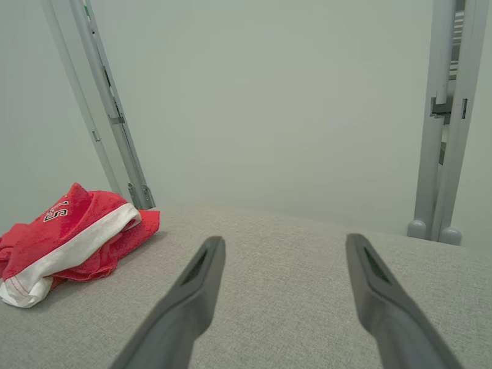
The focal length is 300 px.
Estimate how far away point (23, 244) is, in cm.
34.9
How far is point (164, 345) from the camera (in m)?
0.068
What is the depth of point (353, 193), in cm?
74.8
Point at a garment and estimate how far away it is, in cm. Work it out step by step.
Location: (66, 239)
Endpoints: (48, 209), (96, 279)
Span in pixels = √((96 - 48)² + (279 - 209)²) = 85 px
True span ≈ 10.5 cm
Distance from the camera = focal length × true span / span in pixels = 300 × 10.5 / 85 = 37.1 cm
